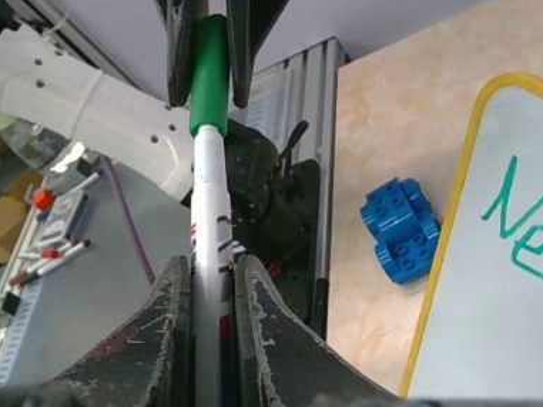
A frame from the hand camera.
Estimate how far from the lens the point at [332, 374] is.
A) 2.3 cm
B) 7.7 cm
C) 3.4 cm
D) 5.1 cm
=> B
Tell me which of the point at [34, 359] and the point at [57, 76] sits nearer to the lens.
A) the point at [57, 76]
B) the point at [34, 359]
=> A
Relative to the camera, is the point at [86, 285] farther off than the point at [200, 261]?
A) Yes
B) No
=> A
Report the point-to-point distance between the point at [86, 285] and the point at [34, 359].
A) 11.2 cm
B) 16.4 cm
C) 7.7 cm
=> A
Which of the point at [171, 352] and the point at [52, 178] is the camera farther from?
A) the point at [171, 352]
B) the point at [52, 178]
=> B
